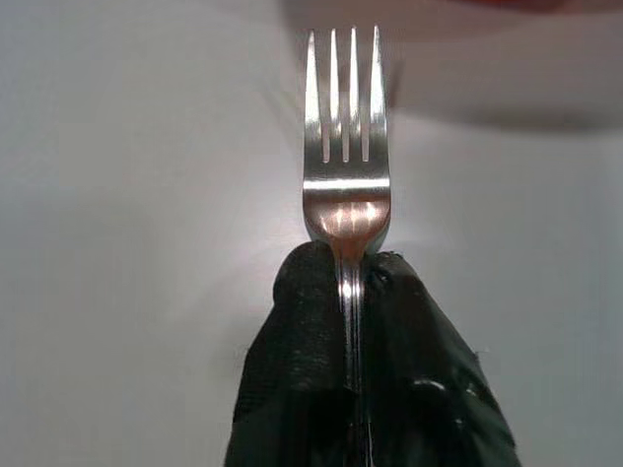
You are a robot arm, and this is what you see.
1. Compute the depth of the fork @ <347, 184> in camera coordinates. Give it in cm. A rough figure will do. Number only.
11
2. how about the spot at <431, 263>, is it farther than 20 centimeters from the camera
No
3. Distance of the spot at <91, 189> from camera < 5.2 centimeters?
No
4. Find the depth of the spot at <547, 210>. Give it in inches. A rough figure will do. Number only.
4
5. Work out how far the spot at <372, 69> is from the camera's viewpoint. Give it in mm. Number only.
120
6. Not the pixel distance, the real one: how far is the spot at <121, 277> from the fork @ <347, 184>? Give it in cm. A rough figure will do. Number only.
7
